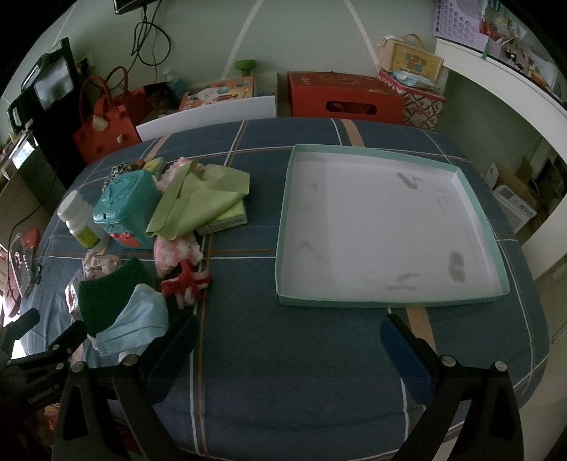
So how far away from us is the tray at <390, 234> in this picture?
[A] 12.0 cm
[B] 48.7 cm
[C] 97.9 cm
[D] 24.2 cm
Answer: D
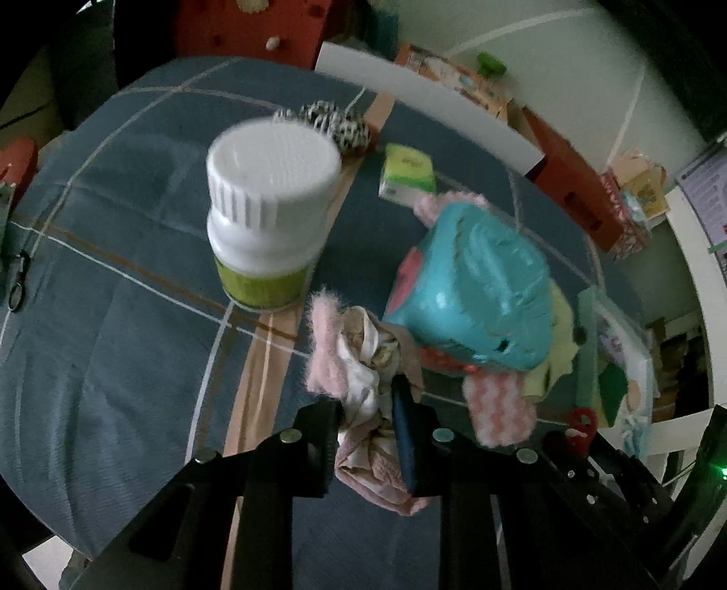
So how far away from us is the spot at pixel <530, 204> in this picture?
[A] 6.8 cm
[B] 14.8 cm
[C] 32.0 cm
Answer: C
